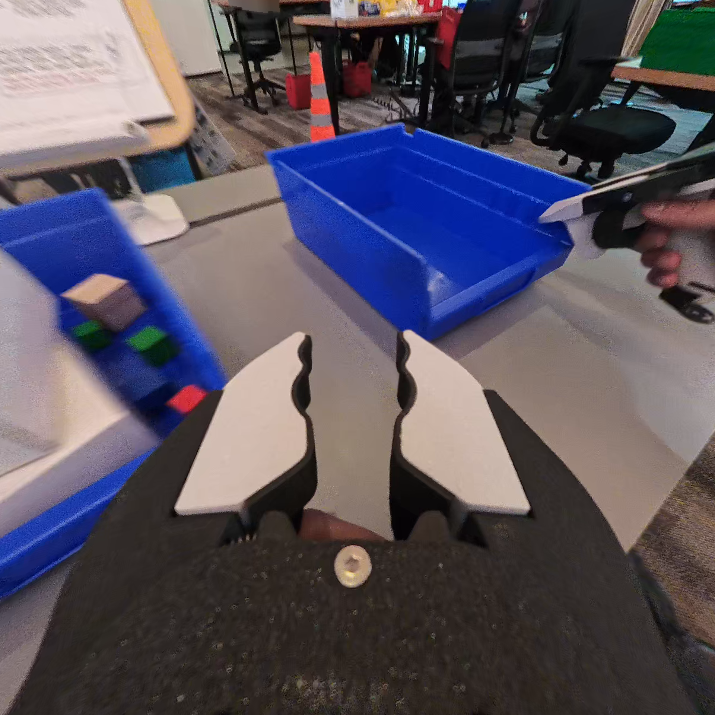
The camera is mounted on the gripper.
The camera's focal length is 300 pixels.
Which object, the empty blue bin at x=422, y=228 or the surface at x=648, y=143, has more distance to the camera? surface at x=648, y=143
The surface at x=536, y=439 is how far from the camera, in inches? 3.0
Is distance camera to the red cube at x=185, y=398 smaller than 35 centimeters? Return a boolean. True
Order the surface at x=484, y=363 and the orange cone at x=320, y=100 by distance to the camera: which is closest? surface at x=484, y=363
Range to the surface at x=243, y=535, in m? 0.064
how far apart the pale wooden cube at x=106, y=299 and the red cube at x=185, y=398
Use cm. 14.9
